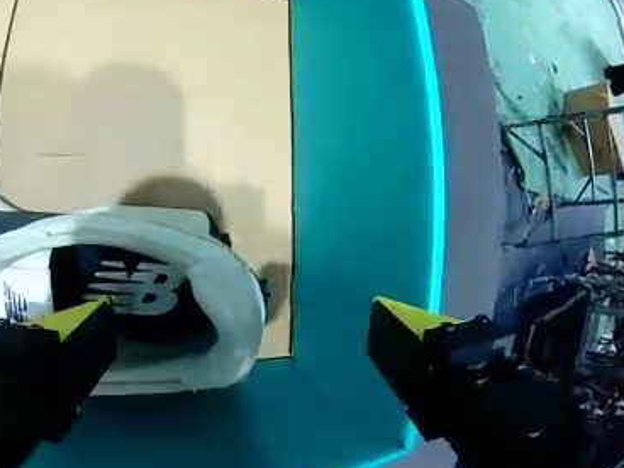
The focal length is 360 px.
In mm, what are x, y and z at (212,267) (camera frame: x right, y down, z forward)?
(-35, 12, 124)

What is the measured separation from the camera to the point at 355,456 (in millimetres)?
144

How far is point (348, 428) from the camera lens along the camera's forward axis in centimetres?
16.9

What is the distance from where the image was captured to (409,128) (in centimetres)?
14.7

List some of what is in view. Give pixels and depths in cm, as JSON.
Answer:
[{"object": "white shoe", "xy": [16, 272], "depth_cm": 10.3}]

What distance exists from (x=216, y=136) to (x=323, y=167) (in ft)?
0.248

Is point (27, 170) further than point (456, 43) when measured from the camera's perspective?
No

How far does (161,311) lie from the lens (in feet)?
0.566

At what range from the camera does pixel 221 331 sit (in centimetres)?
11.6

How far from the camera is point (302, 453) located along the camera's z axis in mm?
146

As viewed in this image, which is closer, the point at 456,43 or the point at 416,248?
the point at 416,248

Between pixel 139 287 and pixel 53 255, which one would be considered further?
pixel 139 287

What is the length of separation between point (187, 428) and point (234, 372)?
0.067 meters

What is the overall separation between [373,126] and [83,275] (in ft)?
0.527

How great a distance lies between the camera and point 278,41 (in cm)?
24.2

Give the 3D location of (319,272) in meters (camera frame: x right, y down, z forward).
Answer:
(0.005, 0.024, 0.227)

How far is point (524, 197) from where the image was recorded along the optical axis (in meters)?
1.758

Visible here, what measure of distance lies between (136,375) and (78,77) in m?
0.187
